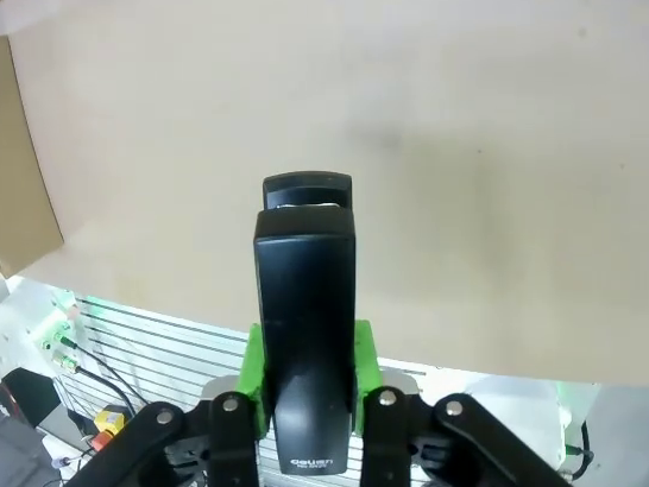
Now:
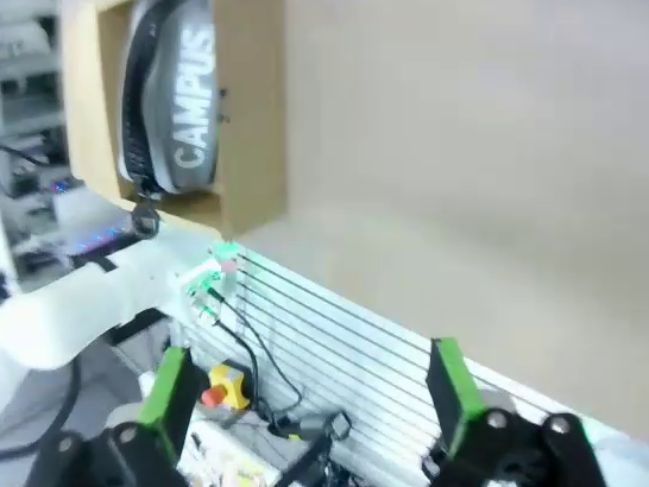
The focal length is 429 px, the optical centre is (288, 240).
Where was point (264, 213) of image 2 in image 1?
[42, 249]
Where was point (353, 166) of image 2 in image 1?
[94, 187]
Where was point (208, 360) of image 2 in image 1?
[92, 410]
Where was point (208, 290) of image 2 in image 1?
[61, 340]
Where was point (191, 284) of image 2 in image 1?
[45, 337]
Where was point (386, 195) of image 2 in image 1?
[124, 204]
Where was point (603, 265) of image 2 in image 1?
hidden
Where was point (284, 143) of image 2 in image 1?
[46, 183]
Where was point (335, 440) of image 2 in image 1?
hidden
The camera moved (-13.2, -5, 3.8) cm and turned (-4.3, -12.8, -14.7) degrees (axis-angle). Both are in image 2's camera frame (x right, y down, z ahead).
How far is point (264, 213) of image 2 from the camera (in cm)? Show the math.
Match in image 1: (42, 249)
Lens distortion: too large to triangulate
Depth ≈ 40.7 cm
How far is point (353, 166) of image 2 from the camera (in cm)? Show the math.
Match in image 1: (94, 187)
Lens distortion: too large to triangulate
Depth ≈ 36.6 cm
